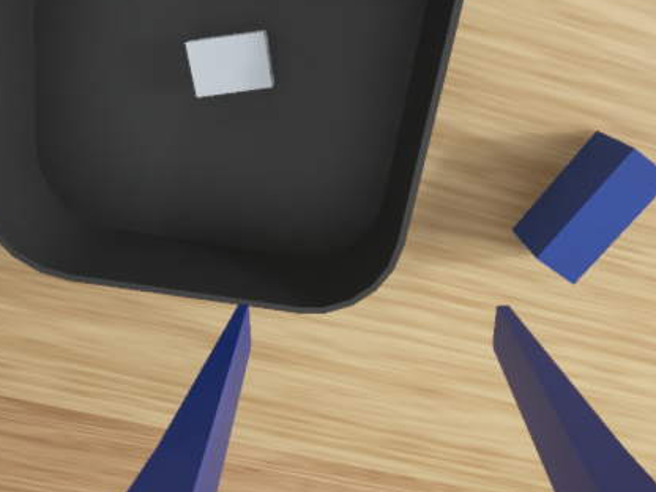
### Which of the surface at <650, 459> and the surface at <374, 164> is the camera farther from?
The surface at <650, 459>

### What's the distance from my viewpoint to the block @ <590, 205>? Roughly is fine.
Approximately 327 mm

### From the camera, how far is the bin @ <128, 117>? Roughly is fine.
Approximately 345 mm

